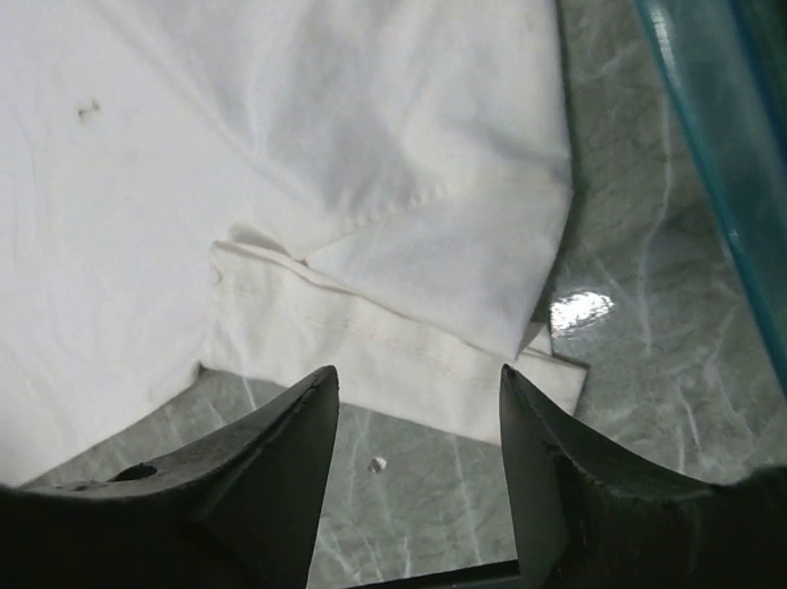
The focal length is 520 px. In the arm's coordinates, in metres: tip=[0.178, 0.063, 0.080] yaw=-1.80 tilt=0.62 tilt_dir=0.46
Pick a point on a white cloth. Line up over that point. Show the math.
White cloth: pixel (378, 149)
Going straight down, the gripper lands at: (500, 294)
Error right in the image ≈ -0.053 m
Error up in the image ≈ 0.054 m
Image right, in the arm's axes = (cos(yaw), sin(yaw)) = (cos(-1.80), sin(-1.80)) = (-0.227, -0.974)
Image up, in the arm's axes = (-sin(yaw), cos(yaw)) = (0.974, -0.227)
Move = error right × image right + error up × image up = -0.053 × (-0.227, -0.974) + 0.054 × (0.974, -0.227) = (0.065, 0.039) m
Goal = tip + move = (0.178, 0.063) + (0.065, 0.039) = (0.243, 0.102) m
Distance to move = √(0.065² + 0.039²) = 0.076 m
Lined up already (within 0.02 m)? 0.076 ≥ 0.02, so no
